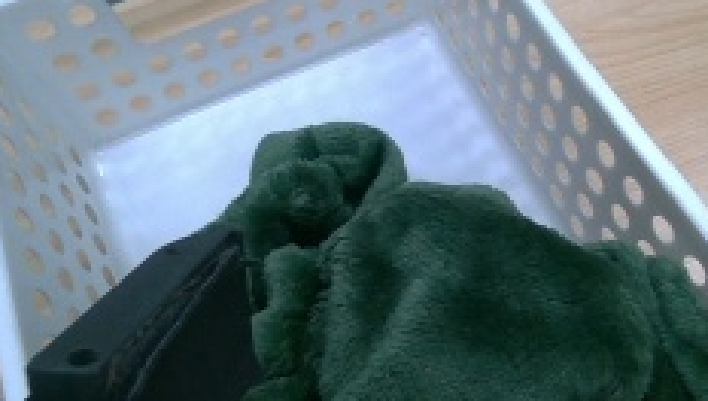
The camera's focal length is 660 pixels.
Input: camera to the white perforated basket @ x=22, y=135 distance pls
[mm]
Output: The white perforated basket @ x=22, y=135 sits about 230 mm away.
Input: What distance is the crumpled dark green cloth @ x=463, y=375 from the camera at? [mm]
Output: Looks like 132 mm.
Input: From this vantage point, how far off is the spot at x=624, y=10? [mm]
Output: Depth: 290 mm.
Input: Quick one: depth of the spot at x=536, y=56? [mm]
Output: Estimated at 206 mm.
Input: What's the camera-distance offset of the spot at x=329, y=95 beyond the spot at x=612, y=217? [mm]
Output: Roughly 87 mm.
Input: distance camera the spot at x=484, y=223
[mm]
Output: 154 mm.
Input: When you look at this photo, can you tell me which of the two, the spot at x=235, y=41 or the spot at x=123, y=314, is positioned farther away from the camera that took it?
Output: The spot at x=235, y=41, by depth.
